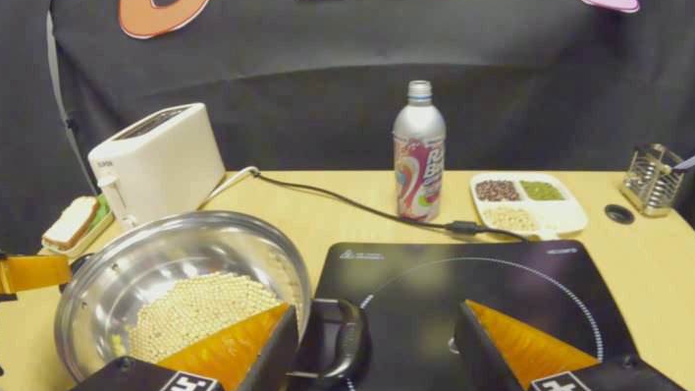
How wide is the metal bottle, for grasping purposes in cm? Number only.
6.2

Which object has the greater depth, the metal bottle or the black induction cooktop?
metal bottle

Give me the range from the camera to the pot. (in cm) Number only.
29.5

